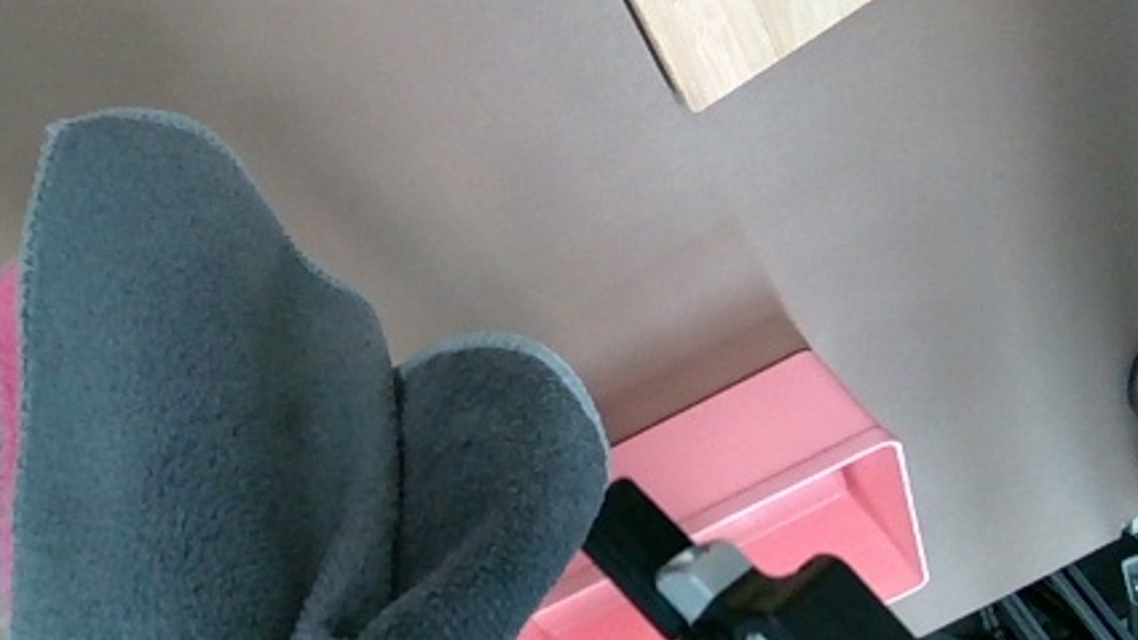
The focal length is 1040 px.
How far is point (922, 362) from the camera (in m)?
0.826
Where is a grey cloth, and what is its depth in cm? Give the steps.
Location: (250, 499)
Endpoints: (21, 461), (604, 480)
Apparent size = √((604 − 21)² + (480 − 461)²) = 583 px
Real size ≈ 9.8 cm
Depth = focal length × real size / apparent size = 1040 × 9.8 / 583 = 17.5 cm
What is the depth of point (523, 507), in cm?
17.4
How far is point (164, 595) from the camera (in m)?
0.166
